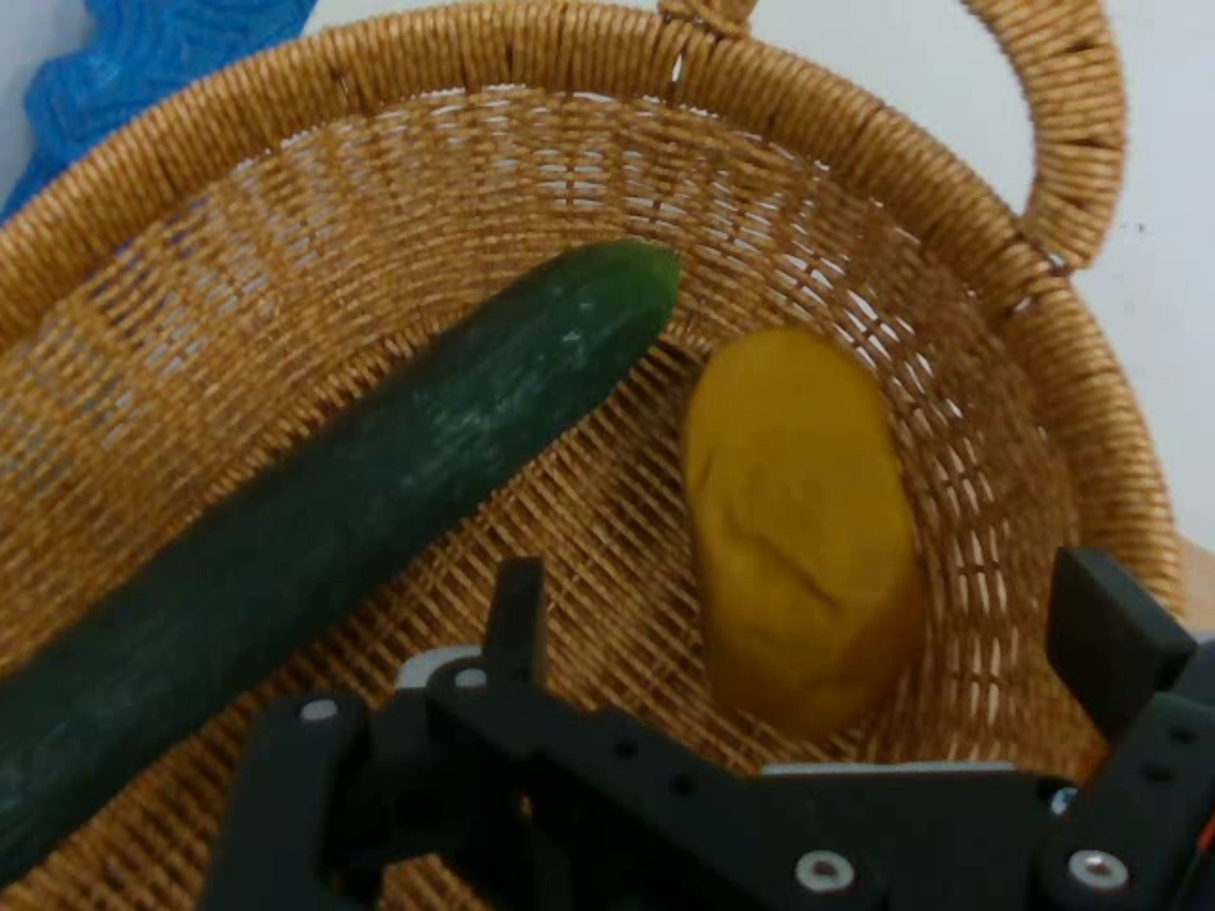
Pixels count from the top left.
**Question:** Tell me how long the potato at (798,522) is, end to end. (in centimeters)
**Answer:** 9.1 centimeters

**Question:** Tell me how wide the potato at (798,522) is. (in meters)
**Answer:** 0.046 meters

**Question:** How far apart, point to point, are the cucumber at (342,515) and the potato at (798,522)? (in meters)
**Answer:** 0.102 meters

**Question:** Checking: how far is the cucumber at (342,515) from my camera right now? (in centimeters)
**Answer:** 25.9 centimeters

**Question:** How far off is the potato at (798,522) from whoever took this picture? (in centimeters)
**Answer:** 23.7 centimeters

